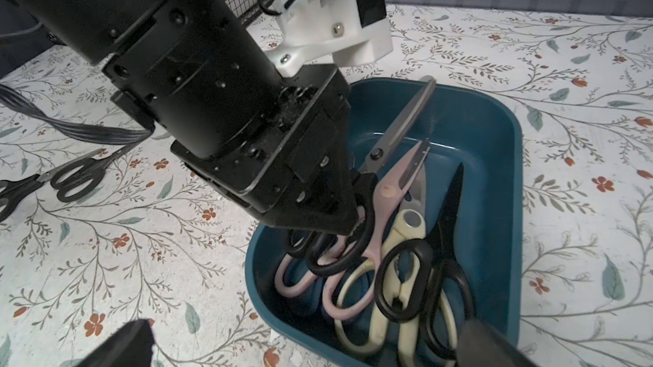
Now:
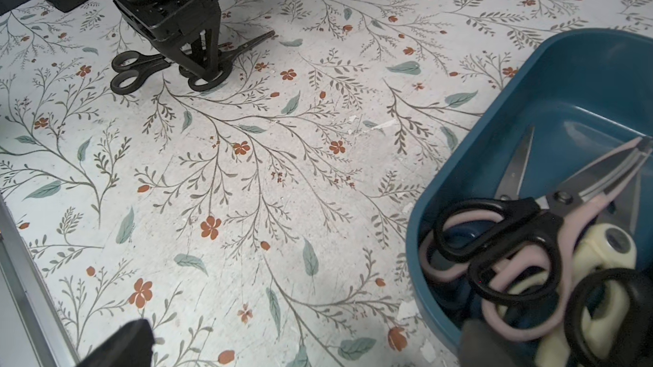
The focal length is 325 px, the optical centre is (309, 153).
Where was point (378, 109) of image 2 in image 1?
hidden
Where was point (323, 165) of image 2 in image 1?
[197, 233]
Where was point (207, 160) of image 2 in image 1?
[87, 262]
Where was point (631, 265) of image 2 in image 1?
[422, 234]
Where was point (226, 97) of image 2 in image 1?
[104, 199]
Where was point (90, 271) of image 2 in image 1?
out of view
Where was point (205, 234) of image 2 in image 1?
[89, 333]
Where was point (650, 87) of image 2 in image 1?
hidden
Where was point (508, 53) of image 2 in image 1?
hidden
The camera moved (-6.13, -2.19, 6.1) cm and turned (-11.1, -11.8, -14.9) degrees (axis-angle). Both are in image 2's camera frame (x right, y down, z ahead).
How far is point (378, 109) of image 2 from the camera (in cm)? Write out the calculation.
In image 1: hidden, so can't triangulate
Estimated depth ~ 31.0 cm
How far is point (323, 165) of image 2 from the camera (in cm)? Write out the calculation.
In image 1: (197, 233)
Lens distortion: small
With the camera's turn undone = (197, 233) rotated by (11.1, 11.8, 14.9) degrees = (261, 146)
Shift in x = 261 - 323 = -62 px
Pixels from centre = 261 - 309 = -48 px
Depth = (focal length * move right - pixels from centre * move ahead) / shift = (325 * (-6.13) - (-48) * 6.1) / (-62) = (-1992.25 - (-292.8)) / (-62) = -1699.45 / (-62) = 27.4 cm
